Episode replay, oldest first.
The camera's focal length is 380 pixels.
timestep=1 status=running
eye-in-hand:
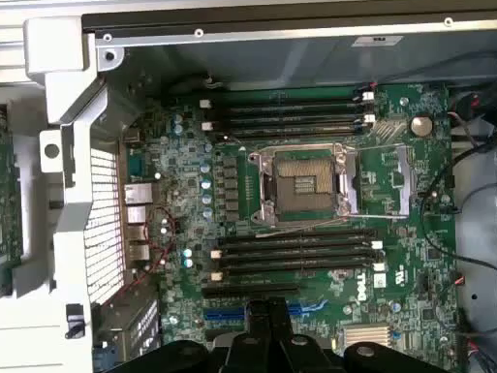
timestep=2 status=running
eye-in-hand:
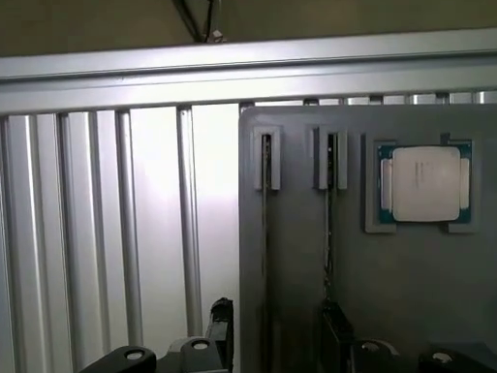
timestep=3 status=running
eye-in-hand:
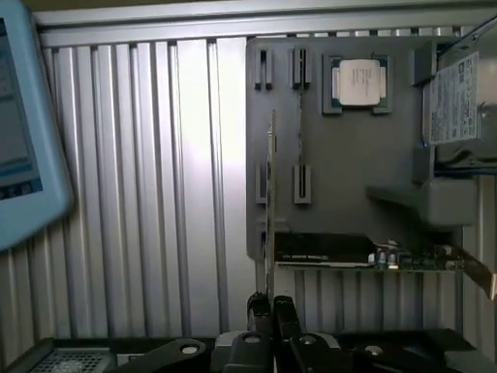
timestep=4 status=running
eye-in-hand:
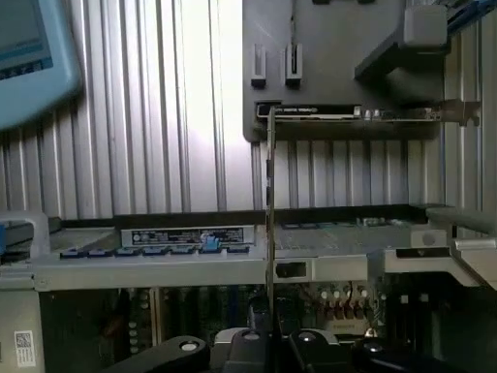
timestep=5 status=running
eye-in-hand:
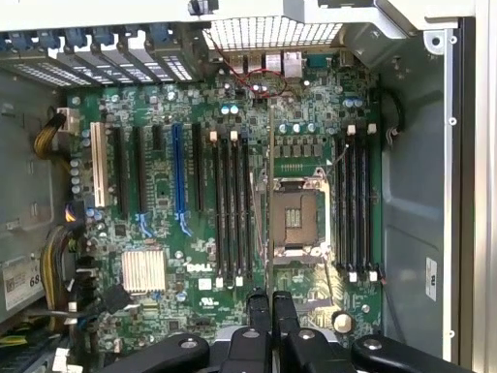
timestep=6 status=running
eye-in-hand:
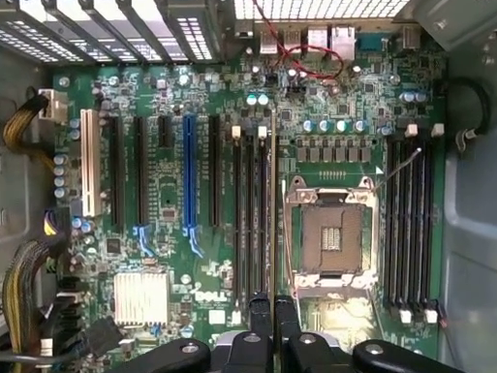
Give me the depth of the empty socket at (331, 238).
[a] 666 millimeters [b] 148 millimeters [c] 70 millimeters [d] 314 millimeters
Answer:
[d]
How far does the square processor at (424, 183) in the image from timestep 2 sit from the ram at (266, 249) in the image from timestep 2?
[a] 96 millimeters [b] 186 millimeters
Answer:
[a]
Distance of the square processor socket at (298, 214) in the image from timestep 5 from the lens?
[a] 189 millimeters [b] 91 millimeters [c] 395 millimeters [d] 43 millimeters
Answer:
[c]
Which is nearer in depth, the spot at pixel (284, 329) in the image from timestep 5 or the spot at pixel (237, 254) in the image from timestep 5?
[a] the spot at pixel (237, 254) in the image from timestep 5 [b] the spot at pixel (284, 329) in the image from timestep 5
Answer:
[b]
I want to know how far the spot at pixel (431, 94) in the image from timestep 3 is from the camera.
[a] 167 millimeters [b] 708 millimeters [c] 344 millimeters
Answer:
[c]
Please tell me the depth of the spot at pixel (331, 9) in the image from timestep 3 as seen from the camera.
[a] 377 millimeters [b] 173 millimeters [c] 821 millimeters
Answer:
[a]
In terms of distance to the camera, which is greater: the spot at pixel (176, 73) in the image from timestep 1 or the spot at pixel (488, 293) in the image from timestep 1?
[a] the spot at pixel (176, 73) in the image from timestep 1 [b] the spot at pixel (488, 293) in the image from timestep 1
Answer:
[b]
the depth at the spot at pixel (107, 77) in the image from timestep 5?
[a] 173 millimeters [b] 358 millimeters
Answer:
[b]
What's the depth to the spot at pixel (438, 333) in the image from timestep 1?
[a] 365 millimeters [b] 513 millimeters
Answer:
[a]
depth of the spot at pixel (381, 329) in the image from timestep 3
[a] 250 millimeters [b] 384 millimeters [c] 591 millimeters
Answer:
[b]
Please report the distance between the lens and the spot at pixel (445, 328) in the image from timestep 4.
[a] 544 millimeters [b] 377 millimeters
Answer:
[b]
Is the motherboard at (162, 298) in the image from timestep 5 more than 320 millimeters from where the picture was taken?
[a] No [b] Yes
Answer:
[b]
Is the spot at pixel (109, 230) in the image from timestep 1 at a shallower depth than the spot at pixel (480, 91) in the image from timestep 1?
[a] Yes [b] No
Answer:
[a]
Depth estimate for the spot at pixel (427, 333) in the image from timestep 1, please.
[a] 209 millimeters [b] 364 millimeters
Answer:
[b]
